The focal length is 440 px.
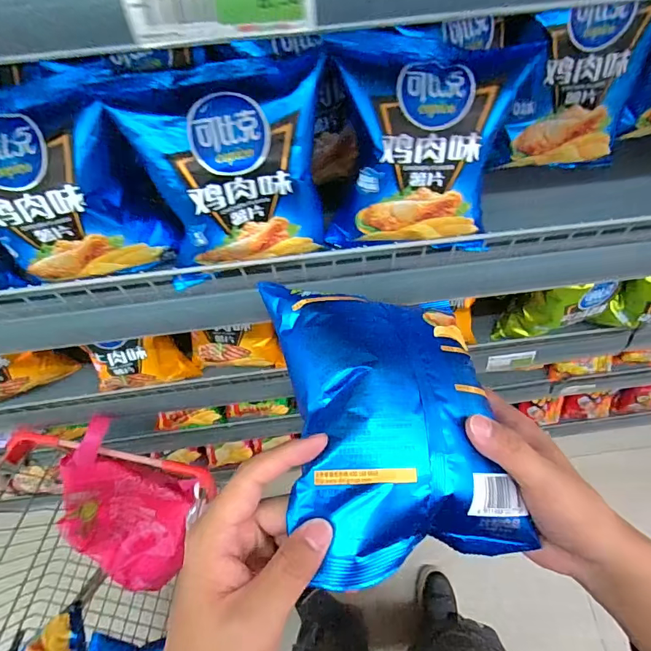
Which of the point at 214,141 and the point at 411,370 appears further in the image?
the point at 214,141

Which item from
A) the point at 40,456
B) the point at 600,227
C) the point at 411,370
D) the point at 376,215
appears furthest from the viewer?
the point at 40,456

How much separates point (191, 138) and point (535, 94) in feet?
1.078

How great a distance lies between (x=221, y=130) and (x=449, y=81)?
0.570 ft

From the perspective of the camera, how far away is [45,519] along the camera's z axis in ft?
2.825

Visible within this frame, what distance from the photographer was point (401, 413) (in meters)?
0.243

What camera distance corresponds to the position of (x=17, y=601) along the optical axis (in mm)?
836

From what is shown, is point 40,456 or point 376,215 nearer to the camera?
point 376,215

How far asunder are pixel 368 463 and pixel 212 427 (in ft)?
2.681

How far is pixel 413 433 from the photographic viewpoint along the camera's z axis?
0.240 metres

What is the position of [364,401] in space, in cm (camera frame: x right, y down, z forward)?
(2.1, 4.2, 24.2)

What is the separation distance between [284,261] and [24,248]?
21.7 cm

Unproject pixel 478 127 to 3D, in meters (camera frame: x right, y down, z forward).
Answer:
(0.118, -0.153, 0.341)

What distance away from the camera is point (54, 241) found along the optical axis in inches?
14.28

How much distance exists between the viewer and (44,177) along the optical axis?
0.324 metres

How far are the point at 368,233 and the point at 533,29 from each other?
22.5 cm

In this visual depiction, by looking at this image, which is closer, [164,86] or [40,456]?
[164,86]

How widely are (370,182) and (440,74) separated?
0.304 feet

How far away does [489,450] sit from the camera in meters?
0.253

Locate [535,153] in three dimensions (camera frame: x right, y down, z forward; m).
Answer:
(0.222, -0.181, 0.466)

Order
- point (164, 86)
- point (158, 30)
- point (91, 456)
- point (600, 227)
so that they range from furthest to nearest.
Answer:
point (91, 456) > point (600, 227) > point (164, 86) > point (158, 30)

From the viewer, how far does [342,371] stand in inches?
10.18

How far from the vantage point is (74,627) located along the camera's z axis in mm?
827
